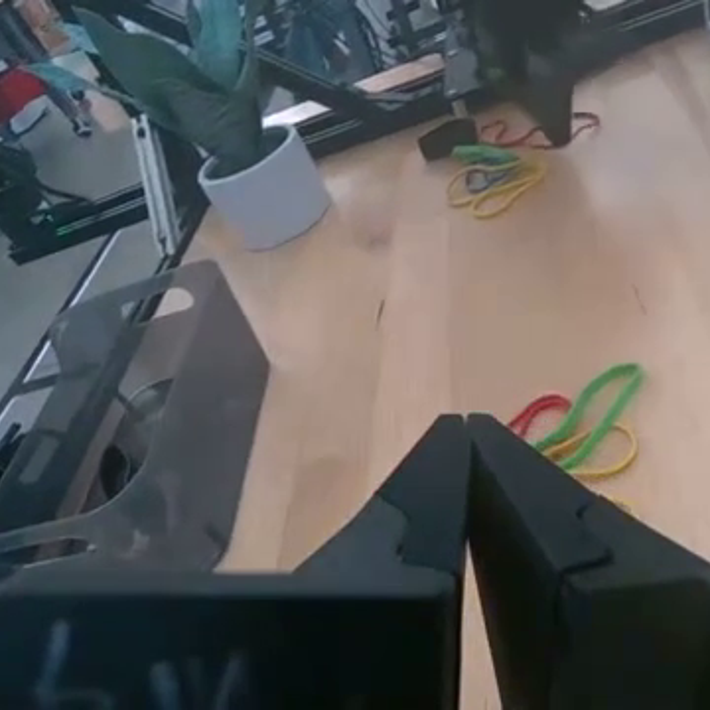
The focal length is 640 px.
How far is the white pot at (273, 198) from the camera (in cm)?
56.6
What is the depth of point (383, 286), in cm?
46.7
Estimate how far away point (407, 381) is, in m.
0.386
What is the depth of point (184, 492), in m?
0.315
